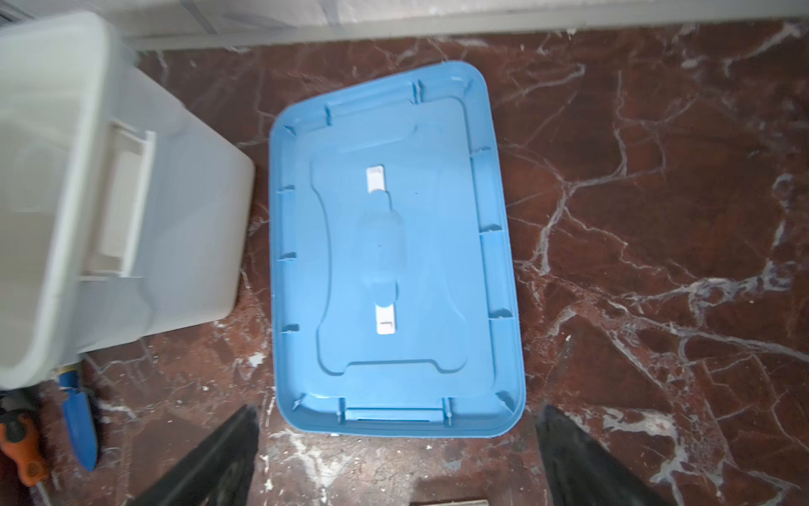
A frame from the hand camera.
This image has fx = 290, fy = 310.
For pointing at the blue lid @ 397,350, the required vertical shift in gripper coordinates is down.
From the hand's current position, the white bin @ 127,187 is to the left.
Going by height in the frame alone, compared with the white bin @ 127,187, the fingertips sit lower.
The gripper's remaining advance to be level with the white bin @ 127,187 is 13.3 centimetres.
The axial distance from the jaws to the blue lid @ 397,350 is 15.3 centimetres.
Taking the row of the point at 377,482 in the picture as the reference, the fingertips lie above it.
